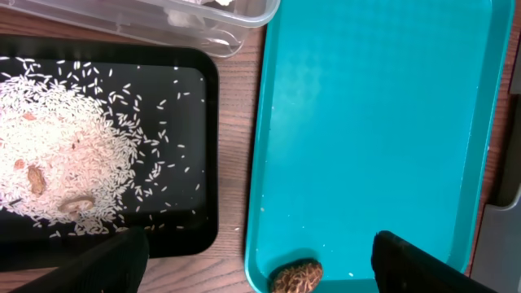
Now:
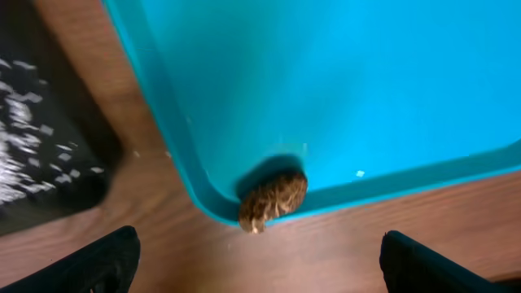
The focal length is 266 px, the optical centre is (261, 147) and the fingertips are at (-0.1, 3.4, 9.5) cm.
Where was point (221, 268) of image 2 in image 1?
out of view
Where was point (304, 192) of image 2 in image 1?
[320, 279]
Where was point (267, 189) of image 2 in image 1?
[299, 270]
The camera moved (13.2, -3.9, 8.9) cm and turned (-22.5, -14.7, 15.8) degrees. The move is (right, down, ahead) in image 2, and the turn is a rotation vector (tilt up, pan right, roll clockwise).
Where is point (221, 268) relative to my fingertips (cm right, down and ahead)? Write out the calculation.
In image 1: out of view, so can't triangulate
Depth by eye ≈ 27.2 cm
Right of the camera ≈ -4.1 cm
Down from the camera ≈ 12.6 cm
From the fingertips = (right, down, depth) - fingertips = (-4.1, 12.6, 27.2) - (-0.1, 3.4, 9.5) = (-4.0, 9.2, 17.7) cm
Would closing now pinch that exact spot? no
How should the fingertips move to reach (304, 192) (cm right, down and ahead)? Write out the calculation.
In image 1: (320, 279)
Lens distortion: small
With the camera's turn undone = (320, 279) rotated by (22.5, 14.7, -15.8) degrees = (409, 143)
Parallax in x = 409 - 304 = 105 px
Pixels from centre = 409 - 261 = 148 px
Depth = (focal length × move right - pixels from centre × move ahead) / parallax = (266 × 13.2 - 148 × 8.9) / 105 = (3511.2 - 1317.2) / 105 = 2194 / 105 = 20.9 cm
Right of the camera = (x - centre x) × depth / focal length = (304 - 261) × 20.9 / 266 = 3.4 cm
Down from the camera = (y - centre y) × depth / focal length = (192 - 147) × 20.9 / 266 = 3.5 cm
From the fingertips = (right, down, depth) - fingertips = (3.4, 3.5, 20.9) - (-0.1, 3.4, 9.5) = (3.5, 0.1, 11.4) cm
Would closing now pinch that exact spot? no
